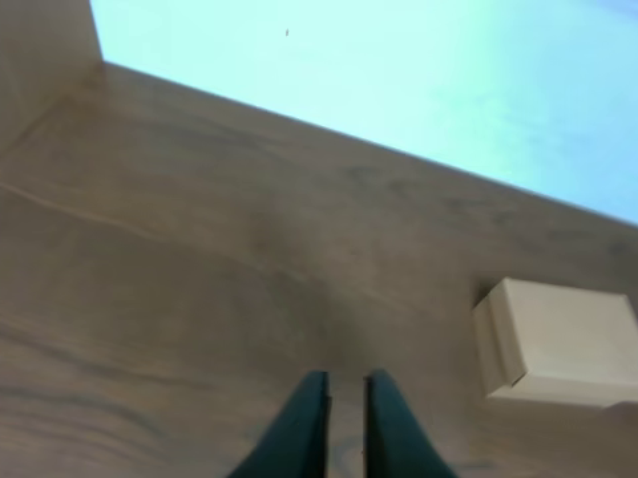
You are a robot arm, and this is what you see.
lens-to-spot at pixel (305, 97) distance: 81.0 cm
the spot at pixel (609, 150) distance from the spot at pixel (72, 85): 97.3 cm
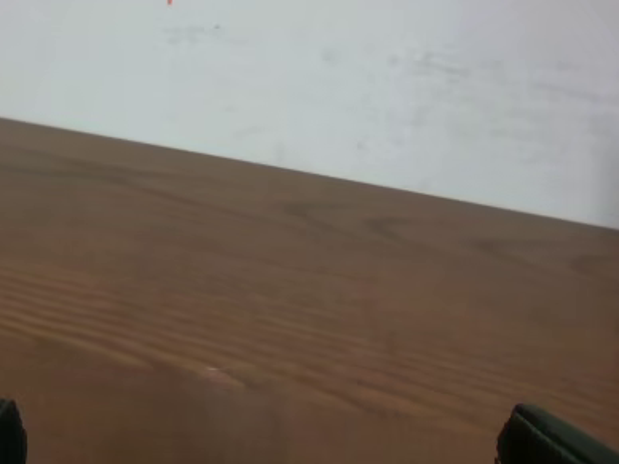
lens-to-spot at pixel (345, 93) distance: 59.9 cm
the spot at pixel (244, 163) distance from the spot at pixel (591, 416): 44.0 cm
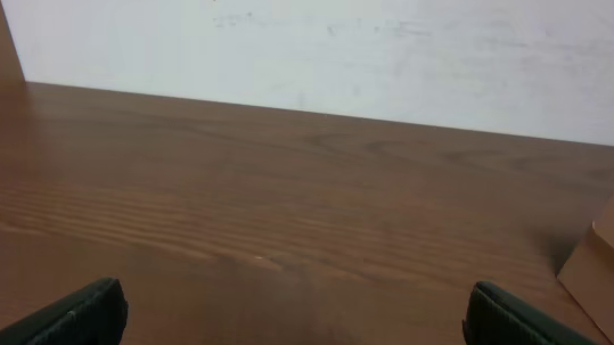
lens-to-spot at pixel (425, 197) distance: 43.8 cm
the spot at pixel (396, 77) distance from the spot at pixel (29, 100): 58.5 cm
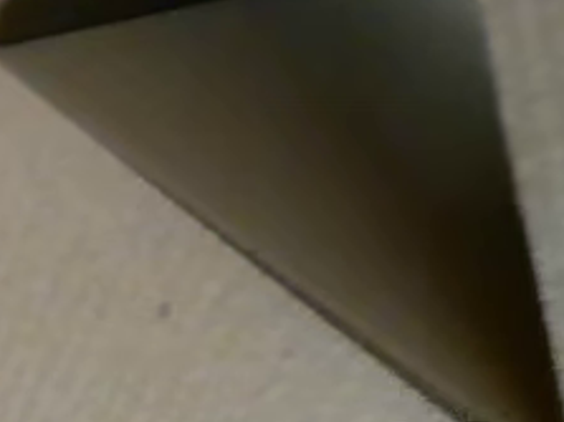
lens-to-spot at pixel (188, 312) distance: 11.7 cm
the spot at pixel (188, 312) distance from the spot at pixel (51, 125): 3.1 cm
